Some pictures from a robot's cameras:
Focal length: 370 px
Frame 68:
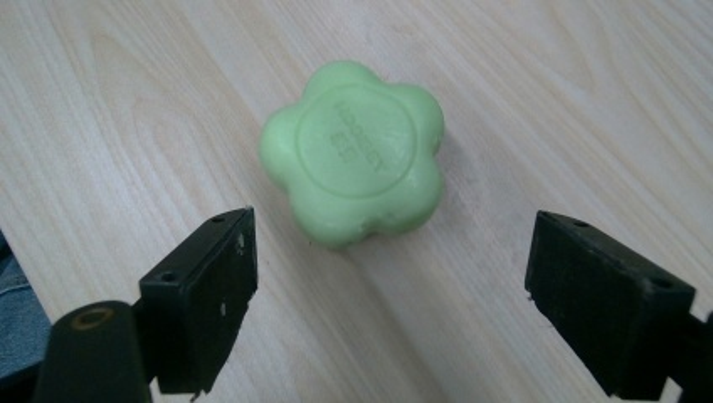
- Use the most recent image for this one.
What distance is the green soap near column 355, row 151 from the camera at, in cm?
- ~11.7cm
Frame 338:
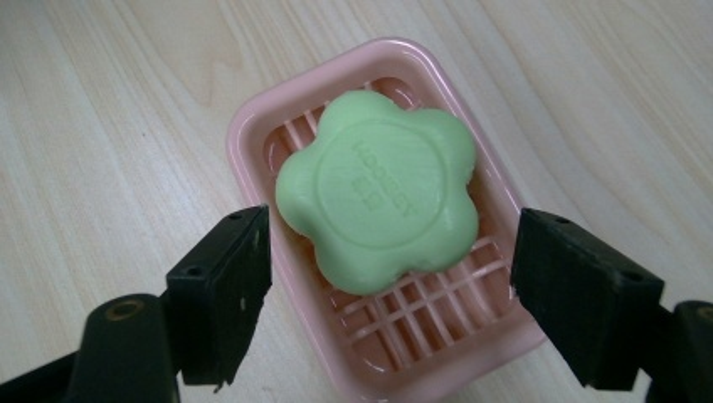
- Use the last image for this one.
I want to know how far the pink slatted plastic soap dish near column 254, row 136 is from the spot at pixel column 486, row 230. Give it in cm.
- ~9.4cm
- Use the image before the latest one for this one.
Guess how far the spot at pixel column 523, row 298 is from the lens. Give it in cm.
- ~14.5cm
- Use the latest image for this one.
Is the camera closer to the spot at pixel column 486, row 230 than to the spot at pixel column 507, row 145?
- yes
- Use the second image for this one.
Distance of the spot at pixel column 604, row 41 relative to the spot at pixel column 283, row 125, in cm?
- ~15.2cm
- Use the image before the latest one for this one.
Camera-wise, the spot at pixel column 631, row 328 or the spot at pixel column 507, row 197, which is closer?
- the spot at pixel column 631, row 328
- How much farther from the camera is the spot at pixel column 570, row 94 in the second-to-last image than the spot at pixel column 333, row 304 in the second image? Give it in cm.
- 2.8cm
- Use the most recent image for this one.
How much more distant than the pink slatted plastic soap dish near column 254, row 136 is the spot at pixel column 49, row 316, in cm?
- ~2.3cm
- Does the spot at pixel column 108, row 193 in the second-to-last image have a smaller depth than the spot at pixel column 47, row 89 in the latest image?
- yes
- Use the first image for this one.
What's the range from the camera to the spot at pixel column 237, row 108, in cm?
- ~15.6cm
